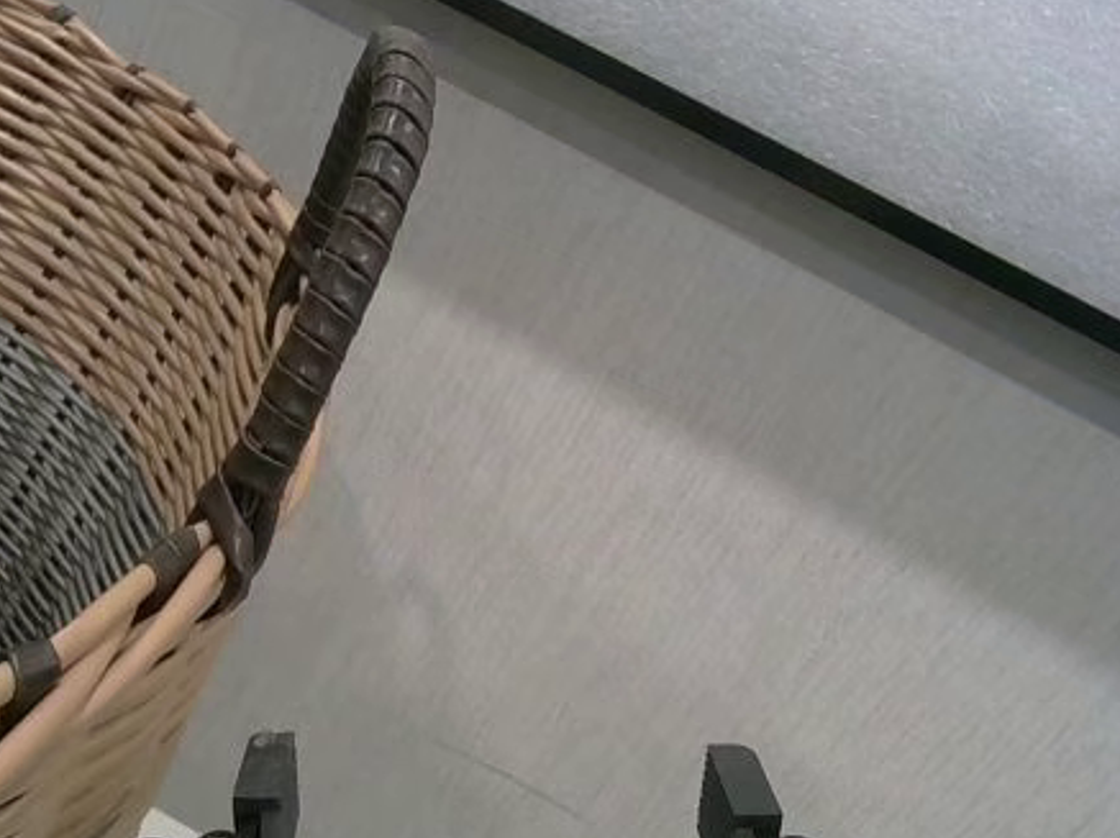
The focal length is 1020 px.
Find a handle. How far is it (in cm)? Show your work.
Location: (344, 229)
Edges: (223, 547), (419, 37)
Span in pixels = √((419 - 223)² + (547 - 37)²) = 546 px
Physical span ≈ 11.1 cm
Depth = focal length · physical span / span in pixels = 1020 · 11.1 / 546 = 20.7 cm
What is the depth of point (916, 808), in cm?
53.6
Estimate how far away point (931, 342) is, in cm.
45.8
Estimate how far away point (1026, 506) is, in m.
0.471
